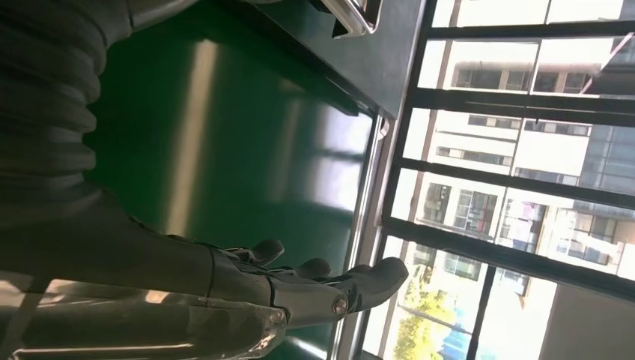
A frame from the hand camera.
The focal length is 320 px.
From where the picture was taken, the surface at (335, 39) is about 51 cm away.
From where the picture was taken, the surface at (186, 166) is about 36 cm away.
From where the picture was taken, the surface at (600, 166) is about 251 cm away.
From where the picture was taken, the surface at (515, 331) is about 264 cm away.
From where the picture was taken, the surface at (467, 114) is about 292 cm away.
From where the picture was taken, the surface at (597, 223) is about 249 cm away.
